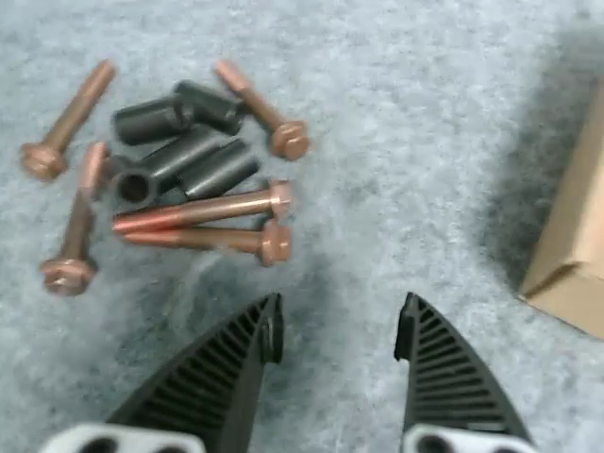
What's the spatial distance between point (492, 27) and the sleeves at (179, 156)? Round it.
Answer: About 19 cm.
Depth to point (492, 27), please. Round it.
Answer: 24 cm or so.
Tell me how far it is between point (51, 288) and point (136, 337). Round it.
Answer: Looks like 4 cm.
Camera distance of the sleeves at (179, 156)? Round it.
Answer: Roughly 19 cm from the viewpoint.
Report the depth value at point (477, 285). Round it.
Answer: Depth: 17 cm.
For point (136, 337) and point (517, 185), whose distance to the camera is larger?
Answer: It's point (517, 185).
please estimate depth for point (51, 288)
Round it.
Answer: Close to 17 cm.
